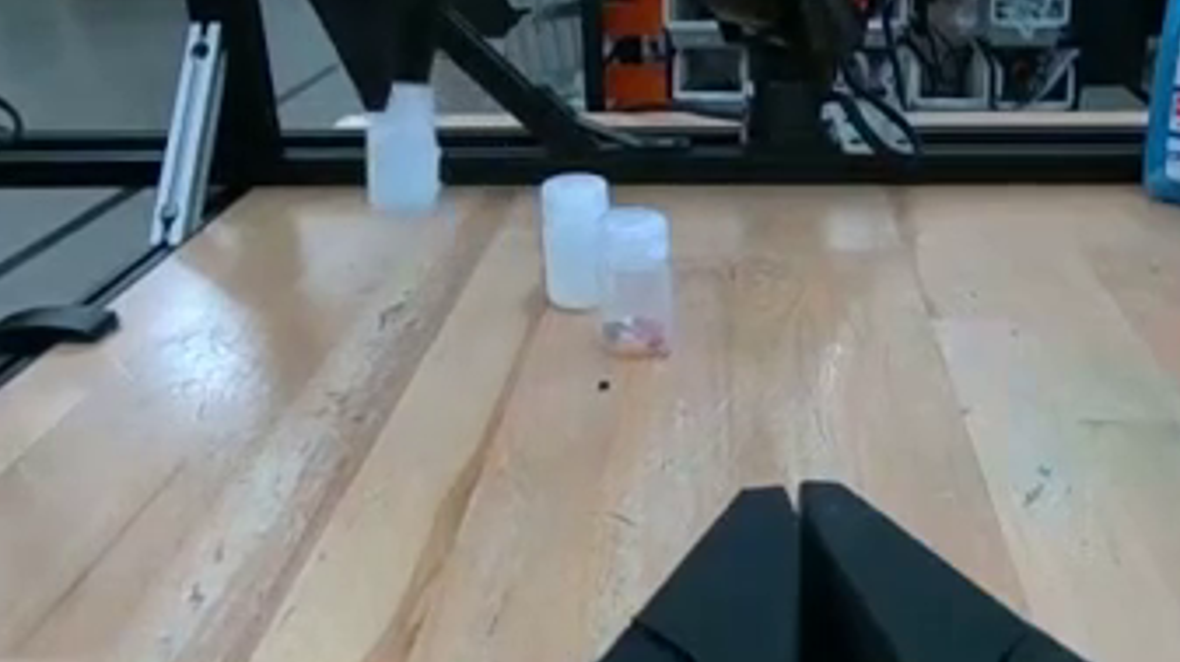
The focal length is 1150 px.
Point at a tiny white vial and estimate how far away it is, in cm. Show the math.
Location: (404, 145)
Edges: (402, 82), (402, 211)
Apparent span = 211 − 82 = 129 px
Actual span ≈ 6.4 cm
Depth = focal length × actual span / apparent span = 1150 × 6.4 / 129 = 57.1 cm
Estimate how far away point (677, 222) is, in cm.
69.0
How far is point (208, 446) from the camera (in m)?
0.454
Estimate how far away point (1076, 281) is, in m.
0.589
